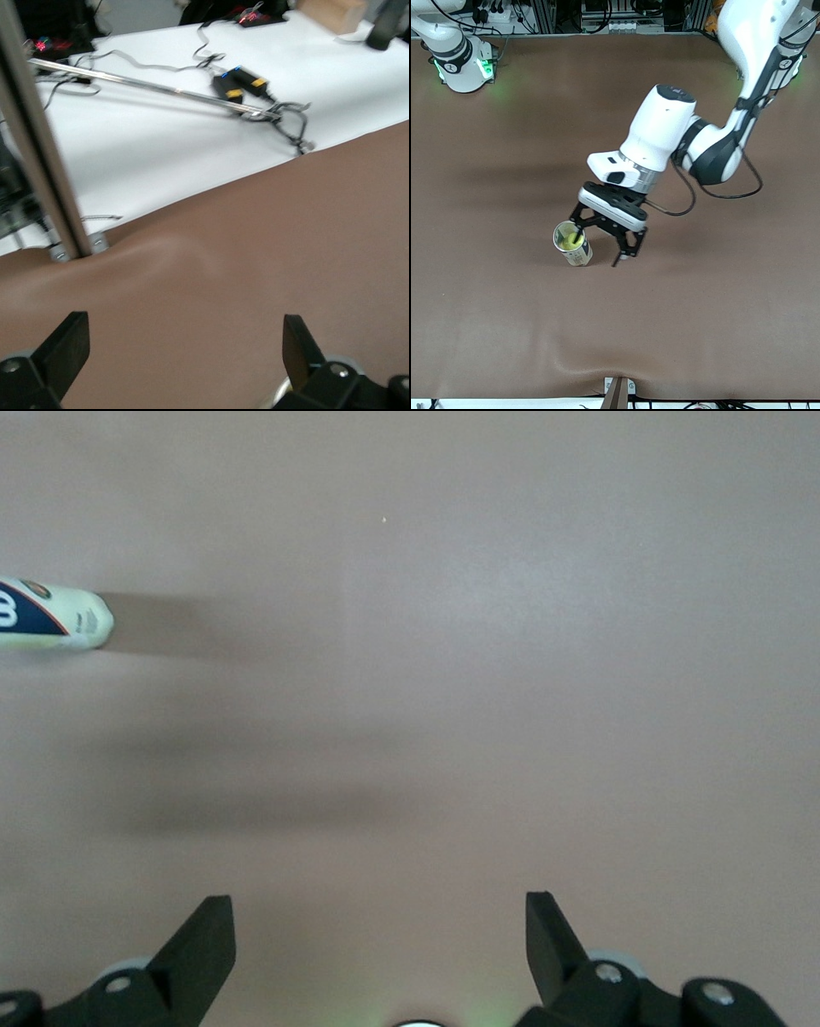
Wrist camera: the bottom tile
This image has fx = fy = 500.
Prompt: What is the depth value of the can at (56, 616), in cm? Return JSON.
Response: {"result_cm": 52.3}

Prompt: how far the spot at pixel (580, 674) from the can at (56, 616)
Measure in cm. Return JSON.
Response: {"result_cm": 60.6}

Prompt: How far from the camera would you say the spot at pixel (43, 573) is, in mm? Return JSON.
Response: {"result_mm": 630}

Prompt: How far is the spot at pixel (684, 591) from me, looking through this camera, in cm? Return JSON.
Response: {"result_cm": 61.0}

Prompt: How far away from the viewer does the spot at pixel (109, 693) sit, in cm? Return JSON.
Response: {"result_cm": 65.0}

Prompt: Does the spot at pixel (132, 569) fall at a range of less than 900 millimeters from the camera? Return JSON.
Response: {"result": true}

